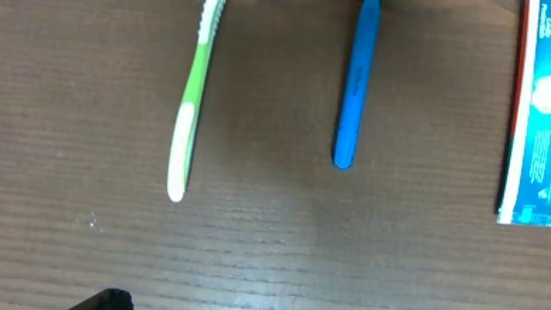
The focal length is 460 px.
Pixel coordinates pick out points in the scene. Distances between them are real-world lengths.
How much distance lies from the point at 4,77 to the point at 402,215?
218 mm

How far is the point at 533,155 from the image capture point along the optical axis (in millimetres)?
223

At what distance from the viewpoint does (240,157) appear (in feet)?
0.811

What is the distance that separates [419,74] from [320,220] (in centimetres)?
9.6

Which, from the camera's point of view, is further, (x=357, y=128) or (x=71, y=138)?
(x=71, y=138)

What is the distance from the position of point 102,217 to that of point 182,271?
0.160ft

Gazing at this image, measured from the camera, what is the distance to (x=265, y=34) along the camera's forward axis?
24.9 centimetres

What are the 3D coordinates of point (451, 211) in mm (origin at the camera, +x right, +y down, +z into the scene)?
(95, 31, 239)

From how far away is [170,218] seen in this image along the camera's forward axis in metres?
0.248

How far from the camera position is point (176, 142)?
0.238 meters

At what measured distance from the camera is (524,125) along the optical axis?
0.733 feet

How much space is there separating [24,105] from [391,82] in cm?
19.1

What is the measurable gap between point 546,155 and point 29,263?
0.270 metres

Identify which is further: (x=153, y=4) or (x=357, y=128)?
(x=153, y=4)

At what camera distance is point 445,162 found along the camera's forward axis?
24.0 centimetres

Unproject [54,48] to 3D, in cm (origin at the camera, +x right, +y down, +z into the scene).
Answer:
(-11.3, -5.5, 25.6)

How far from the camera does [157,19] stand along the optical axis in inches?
9.96

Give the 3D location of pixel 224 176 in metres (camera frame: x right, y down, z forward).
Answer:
(-0.025, 0.011, 0.247)

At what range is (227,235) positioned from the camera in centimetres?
24.6
